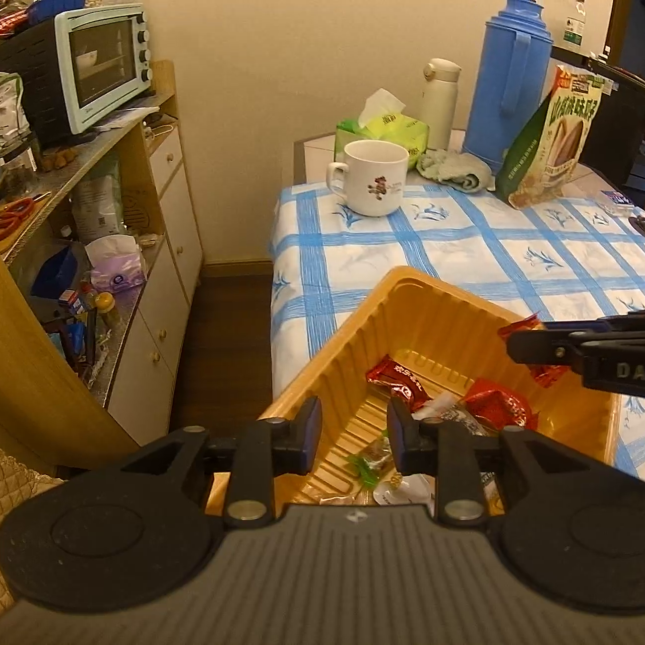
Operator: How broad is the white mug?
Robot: ~100 millimeters
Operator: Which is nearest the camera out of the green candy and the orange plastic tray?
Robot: the green candy
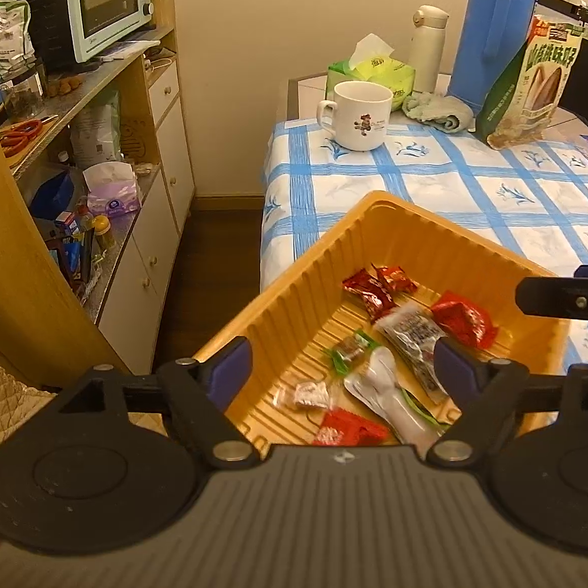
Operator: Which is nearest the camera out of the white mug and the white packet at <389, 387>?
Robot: the white packet
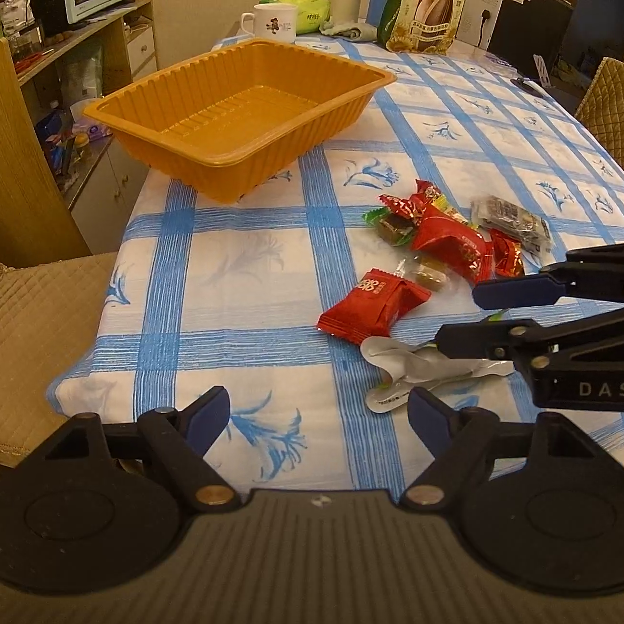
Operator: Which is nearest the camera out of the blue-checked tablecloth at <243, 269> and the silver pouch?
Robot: the silver pouch
